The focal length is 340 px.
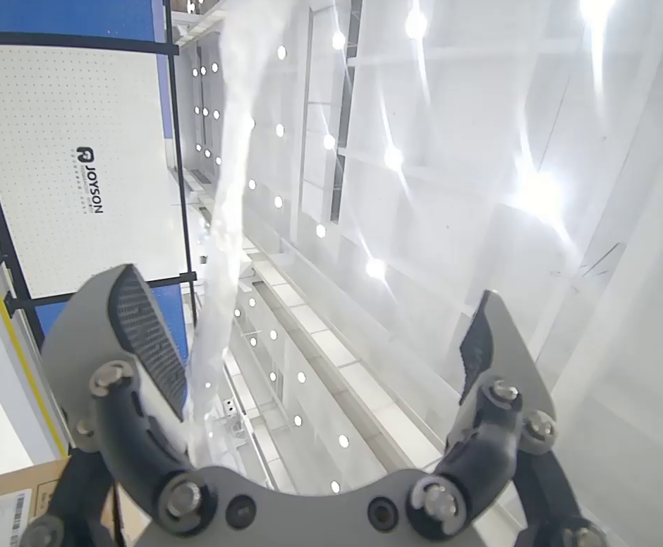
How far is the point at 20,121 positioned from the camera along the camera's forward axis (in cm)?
161.1

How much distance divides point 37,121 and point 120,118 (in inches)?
16.36

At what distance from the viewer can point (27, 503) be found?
0.762 feet

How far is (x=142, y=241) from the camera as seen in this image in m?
2.139

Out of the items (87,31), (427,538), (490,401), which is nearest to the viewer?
(427,538)

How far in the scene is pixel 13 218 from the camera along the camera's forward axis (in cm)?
175.5

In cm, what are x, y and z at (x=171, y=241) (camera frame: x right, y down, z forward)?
(-108.6, -22.3, 223.0)

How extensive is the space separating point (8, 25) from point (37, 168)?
0.696 meters

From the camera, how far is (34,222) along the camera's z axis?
1813mm

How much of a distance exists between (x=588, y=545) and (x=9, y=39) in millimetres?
2485

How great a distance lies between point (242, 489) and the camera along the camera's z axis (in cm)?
6.0

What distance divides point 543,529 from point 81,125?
2.383m

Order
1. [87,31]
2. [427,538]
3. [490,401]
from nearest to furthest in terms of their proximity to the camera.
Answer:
[427,538] → [490,401] → [87,31]

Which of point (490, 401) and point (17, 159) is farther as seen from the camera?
point (17, 159)

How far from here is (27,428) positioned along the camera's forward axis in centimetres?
186.2

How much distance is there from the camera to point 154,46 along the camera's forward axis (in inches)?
70.32

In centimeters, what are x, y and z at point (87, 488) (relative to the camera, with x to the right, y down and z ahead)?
(-5.5, 4.9, 7.0)

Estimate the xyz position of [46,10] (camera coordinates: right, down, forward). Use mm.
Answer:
(-1423, -1321, 1497)

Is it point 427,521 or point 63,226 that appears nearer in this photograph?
point 427,521

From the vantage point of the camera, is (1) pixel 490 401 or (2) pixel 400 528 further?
(1) pixel 490 401

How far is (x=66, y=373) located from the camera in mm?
73

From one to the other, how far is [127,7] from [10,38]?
1.960 feet

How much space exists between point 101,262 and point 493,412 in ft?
8.239
